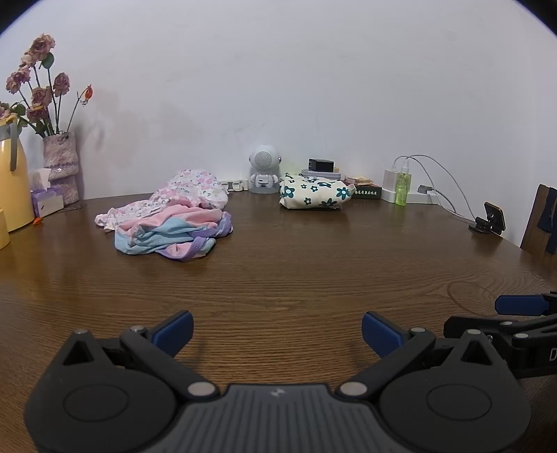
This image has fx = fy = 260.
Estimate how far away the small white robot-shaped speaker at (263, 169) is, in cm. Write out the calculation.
Physical span ≈ 7.5 cm
Endpoints: (251, 169), (278, 169)
Span in the image = 278 - 251 = 27 px
Depth = focal length × physical span / span in the image = 260 × 7.5 / 27 = 72.2 cm
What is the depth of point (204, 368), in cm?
15.8
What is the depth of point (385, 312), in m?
0.22
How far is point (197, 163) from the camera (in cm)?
71.8
